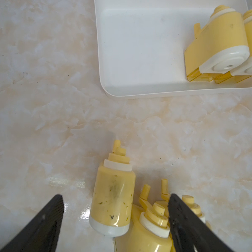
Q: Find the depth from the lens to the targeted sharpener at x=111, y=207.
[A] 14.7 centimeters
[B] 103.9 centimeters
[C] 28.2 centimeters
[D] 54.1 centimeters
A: [A]
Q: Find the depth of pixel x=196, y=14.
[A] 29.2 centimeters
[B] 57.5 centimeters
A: [A]
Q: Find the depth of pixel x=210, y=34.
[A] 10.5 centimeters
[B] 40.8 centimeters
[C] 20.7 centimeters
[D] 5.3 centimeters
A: [C]
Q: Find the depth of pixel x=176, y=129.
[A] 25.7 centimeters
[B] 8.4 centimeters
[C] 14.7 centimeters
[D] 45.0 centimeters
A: [A]
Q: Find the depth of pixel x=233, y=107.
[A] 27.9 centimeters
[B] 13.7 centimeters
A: [A]
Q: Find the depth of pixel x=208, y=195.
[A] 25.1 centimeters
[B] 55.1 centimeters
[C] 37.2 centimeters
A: [A]
